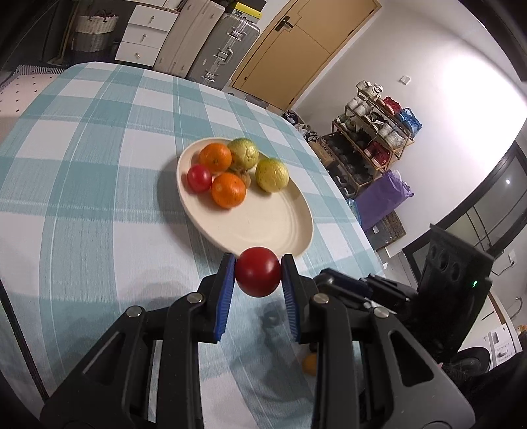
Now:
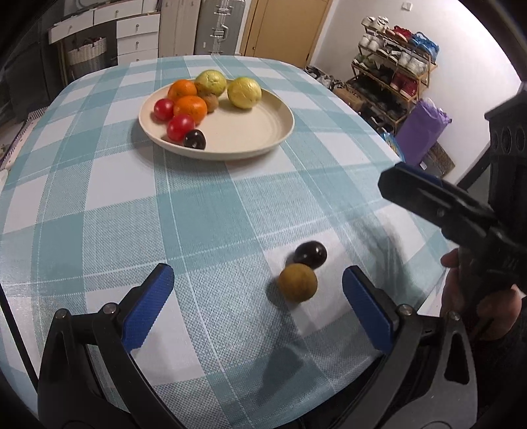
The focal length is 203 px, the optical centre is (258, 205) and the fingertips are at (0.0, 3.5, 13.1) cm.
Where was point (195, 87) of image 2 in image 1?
[231, 157]
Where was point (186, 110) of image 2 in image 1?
[228, 193]
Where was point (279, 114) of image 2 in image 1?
[296, 205]
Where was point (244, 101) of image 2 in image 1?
[272, 187]
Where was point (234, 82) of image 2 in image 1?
[267, 163]
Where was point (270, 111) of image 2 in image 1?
[288, 200]
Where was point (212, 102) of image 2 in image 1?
[246, 183]
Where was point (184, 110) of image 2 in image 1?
[226, 192]
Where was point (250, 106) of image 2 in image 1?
[274, 191]
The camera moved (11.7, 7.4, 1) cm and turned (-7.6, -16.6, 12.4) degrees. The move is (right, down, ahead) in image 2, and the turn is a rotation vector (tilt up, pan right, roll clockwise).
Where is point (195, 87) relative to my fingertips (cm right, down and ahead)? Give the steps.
Same point in image 1: (231, 157)
Lens distortion: too large to triangulate
Depth: about 25.8 cm
Right of the camera: about -9.5 cm
Down from the camera: about -17.8 cm
Offset = (right, down, depth) - fingertips = (-9.5, -17.8, 25.8) - (0.0, 3.5, 13.1) = (-9.5, -21.3, 12.7) cm
Is that point where the fingertips would close? no
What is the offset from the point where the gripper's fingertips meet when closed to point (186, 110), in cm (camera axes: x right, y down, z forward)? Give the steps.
Same point in image 1: (228, 193)
Lens distortion: too large to triangulate
Depth: about 22.3 cm
Right of the camera: about -8.9 cm
Down from the camera: about -12.0 cm
Offset = (right, down, depth) - fingertips = (-8.9, -12.0, 22.3) - (0.0, 3.5, 13.1) = (-8.9, -15.5, 9.2) cm
Is that point where the fingertips would close? no
